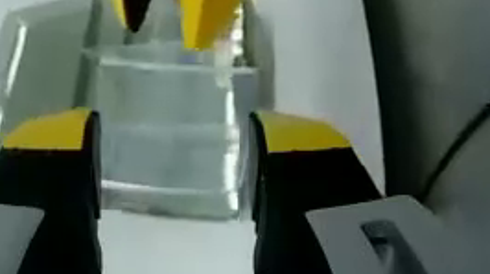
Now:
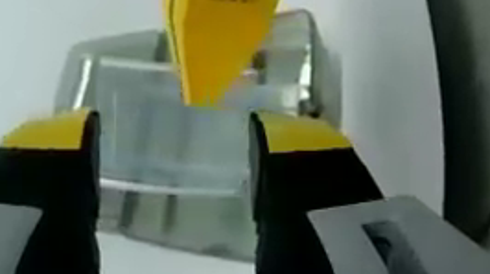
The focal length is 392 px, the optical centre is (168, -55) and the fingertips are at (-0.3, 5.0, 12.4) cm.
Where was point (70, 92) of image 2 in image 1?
[6, 59]
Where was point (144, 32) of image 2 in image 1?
out of view
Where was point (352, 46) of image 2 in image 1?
[283, 10]
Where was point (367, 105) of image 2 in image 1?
[299, 65]
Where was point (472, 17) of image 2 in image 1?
out of view
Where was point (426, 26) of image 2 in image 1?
out of view
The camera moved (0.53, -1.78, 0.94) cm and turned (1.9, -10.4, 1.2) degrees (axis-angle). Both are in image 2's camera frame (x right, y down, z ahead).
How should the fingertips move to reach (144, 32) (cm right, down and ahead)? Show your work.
Same point in image 1: out of view, so can't triangulate
Estimated depth ≈ 32.0 cm
Right of the camera = (x − centre x) × depth / focal length = (144 − 168) × 32.0 / 392 = -2.0 cm
Down from the camera = (y − centre y) × depth / focal length = (32 − (-55)) × 32.0 / 392 = 7.1 cm
From the fingertips = (right, down, depth) − fingertips = (-2.0, 7.1, 32.0) − (-0.3, 5.0, 12.4) = (-1.7, 2.1, 19.6) cm
If I closed now, would that point be between the fingertips? no
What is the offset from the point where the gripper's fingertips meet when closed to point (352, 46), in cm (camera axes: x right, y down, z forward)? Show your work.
Same point in image 1: (283, 10)
Lens distortion: too large to triangulate
Estimated depth ≈ 25.4 cm
Right of the camera ≈ 13.3 cm
Down from the camera ≈ 7.4 cm
From the fingertips = (right, down, depth) − fingertips = (13.3, 7.4, 25.4) − (-0.3, 5.0, 12.4) = (13.6, 2.4, 13.0) cm
If I closed now, would that point be between the fingertips? no
